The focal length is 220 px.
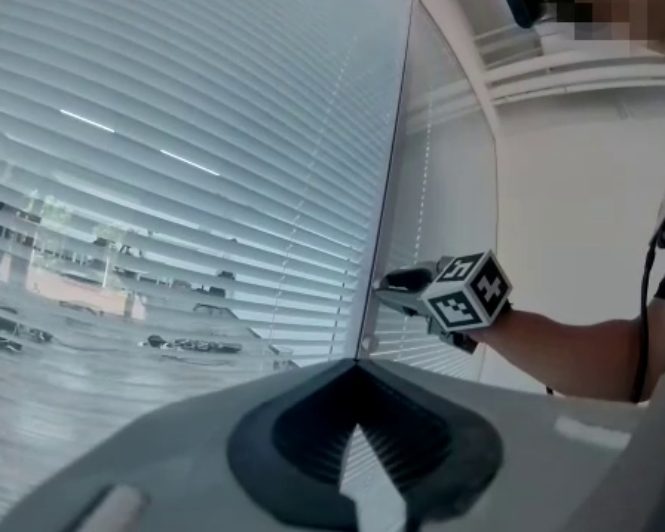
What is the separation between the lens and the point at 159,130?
20.9cm

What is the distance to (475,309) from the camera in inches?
8.45

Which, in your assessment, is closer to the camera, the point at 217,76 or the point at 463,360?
the point at 217,76

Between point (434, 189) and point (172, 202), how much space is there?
668mm

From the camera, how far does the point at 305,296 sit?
36.1 centimetres

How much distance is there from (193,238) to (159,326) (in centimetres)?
11.1

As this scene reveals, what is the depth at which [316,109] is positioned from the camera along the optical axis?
0.35 meters

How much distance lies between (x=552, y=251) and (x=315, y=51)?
54.69 inches

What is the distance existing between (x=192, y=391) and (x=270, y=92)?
17.43 inches

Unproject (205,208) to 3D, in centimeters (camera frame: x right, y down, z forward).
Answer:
(-15.9, -6.9, 25.8)

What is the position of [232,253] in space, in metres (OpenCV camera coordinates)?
(-0.131, -0.015, 0.284)

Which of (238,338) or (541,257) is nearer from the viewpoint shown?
(238,338)

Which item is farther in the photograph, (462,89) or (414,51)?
(462,89)

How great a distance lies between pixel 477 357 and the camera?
0.97 metres

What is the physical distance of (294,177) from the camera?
13.22 inches

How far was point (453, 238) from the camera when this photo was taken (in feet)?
2.35

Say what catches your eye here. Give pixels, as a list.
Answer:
- white wall (573, 208)

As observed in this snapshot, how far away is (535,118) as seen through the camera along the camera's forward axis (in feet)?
3.17
